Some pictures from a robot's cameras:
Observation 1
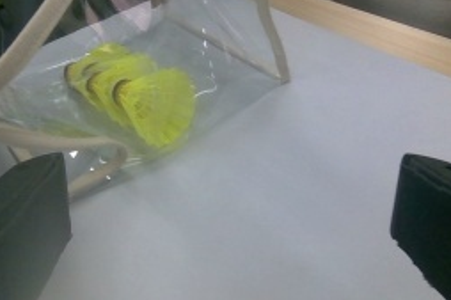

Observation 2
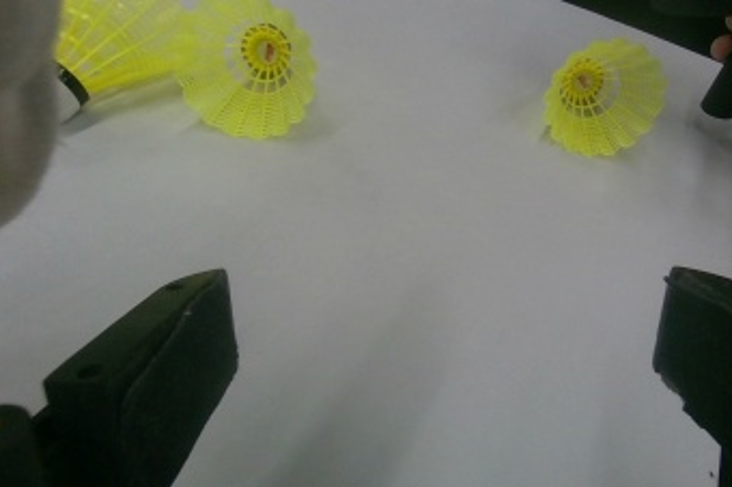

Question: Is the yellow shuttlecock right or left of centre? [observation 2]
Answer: right

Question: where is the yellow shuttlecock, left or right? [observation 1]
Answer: left

